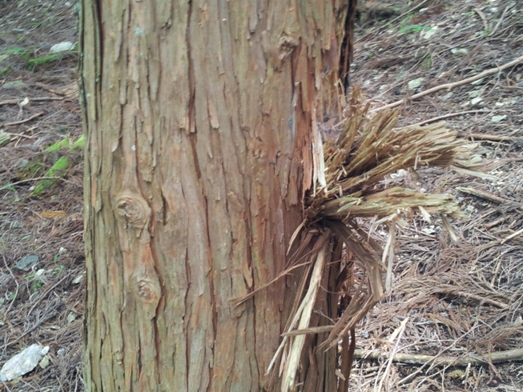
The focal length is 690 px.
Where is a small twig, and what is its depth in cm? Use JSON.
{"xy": [448, 117], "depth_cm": 207.1}
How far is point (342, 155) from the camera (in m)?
1.123
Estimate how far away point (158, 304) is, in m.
1.139
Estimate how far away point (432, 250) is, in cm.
178.5
